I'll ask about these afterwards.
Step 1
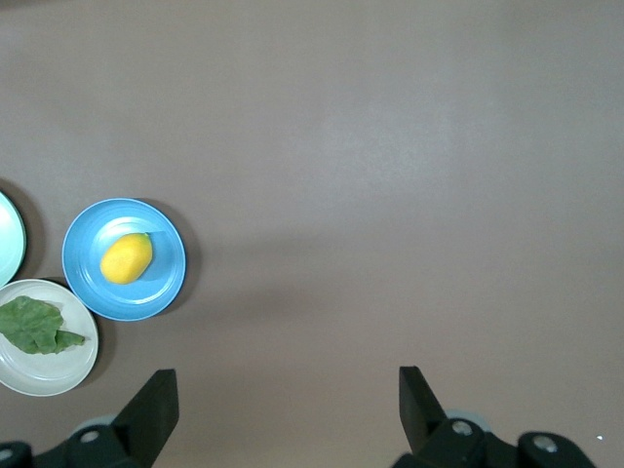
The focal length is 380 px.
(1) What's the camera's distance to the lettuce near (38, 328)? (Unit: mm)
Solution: 595 mm
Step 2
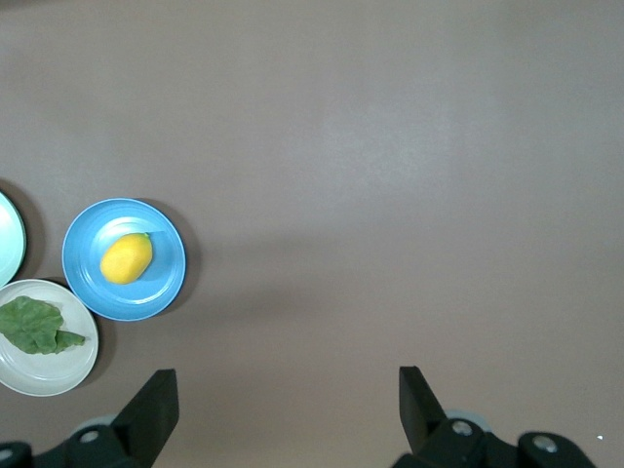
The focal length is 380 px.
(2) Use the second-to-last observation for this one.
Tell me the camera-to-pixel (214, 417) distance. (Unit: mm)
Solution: 622 mm
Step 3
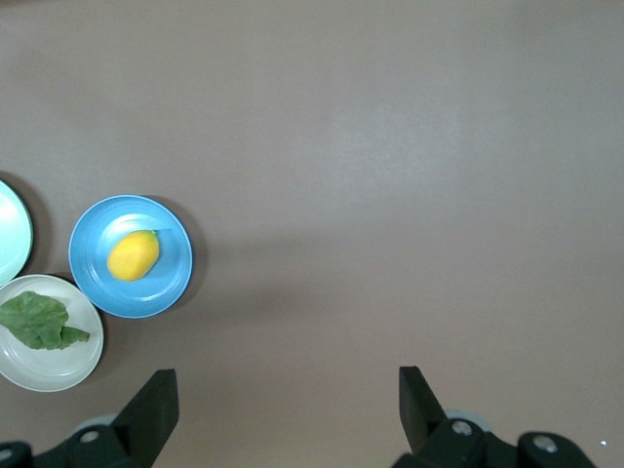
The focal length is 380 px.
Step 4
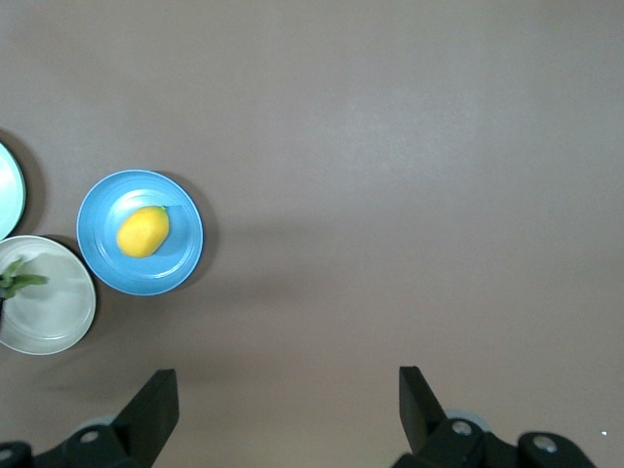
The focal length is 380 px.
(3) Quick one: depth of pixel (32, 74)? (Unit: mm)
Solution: 569 mm
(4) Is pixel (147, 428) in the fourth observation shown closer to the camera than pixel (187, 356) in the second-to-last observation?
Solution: yes
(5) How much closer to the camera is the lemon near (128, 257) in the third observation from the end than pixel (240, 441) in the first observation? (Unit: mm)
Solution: 82 mm
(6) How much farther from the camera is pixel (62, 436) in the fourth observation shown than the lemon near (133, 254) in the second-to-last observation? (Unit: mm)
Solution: 92 mm
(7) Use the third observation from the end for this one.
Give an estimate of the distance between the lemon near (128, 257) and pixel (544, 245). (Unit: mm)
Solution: 627 mm
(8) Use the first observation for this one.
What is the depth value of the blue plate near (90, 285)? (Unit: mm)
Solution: 597 mm
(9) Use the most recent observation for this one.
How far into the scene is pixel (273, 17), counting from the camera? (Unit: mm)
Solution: 548 mm
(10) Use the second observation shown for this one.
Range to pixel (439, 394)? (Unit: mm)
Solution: 606 mm
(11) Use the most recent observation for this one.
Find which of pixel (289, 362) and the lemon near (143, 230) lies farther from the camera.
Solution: pixel (289, 362)
